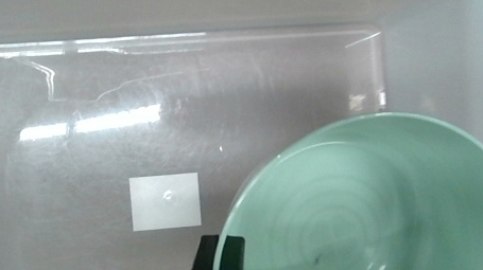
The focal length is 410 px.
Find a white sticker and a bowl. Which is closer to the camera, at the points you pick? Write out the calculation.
White sticker: pixel (165, 201), depth: about 27.8 cm
Bowl: pixel (397, 248), depth: about 19.8 cm
Compare the depths: 19.8 < 27.8
Closer: bowl
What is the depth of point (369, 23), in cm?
28.4
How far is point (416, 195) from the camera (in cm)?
19.1
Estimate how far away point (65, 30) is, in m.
0.252
